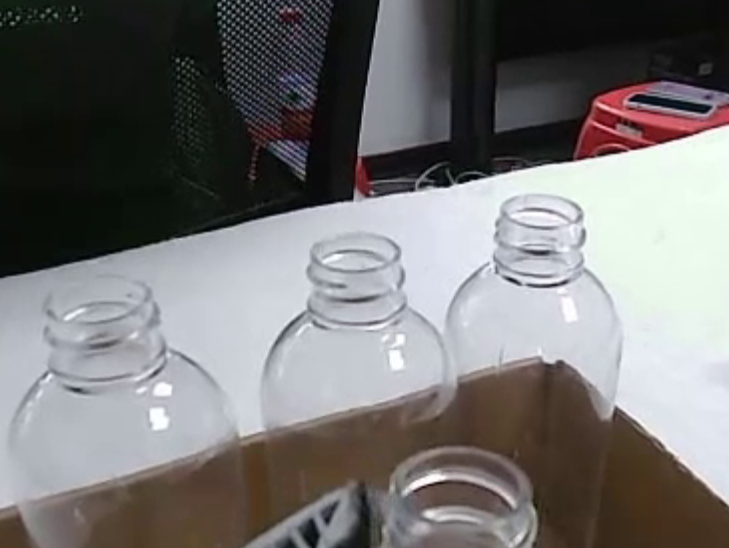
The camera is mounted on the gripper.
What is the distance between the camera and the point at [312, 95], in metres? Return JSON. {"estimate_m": 0.605}
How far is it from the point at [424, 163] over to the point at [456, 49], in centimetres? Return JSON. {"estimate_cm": 28.6}
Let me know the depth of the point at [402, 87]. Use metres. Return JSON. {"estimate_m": 2.088}
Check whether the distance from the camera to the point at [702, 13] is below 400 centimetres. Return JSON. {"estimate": true}
